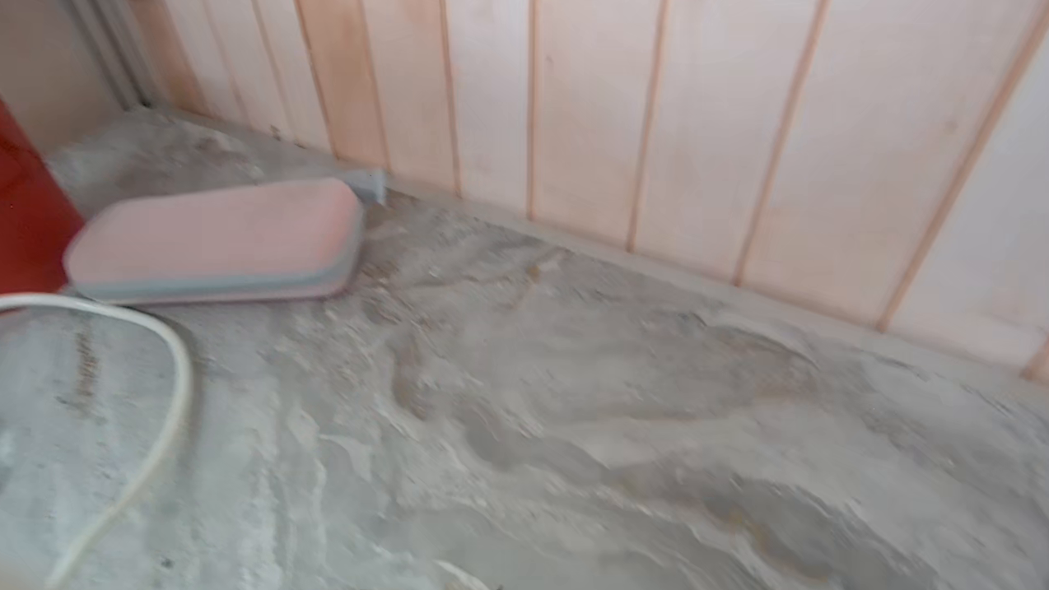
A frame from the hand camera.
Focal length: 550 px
[request] To pick up the pink case, how wide is it across? A rough figure will do.
[reply] About 70 millimetres across.
[request] How long is the pink case in reality? A rough figure will do.
[reply] I'd say 181 millimetres.
